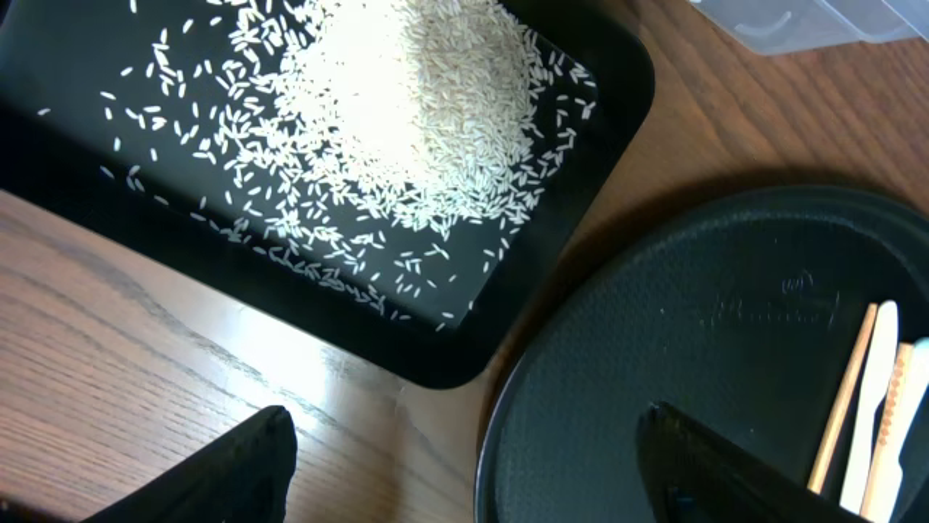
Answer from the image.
Measure how far the black tray at (63, 50) is from the gripper's fingertips. A rough figure will do.
Answer: about 10 inches
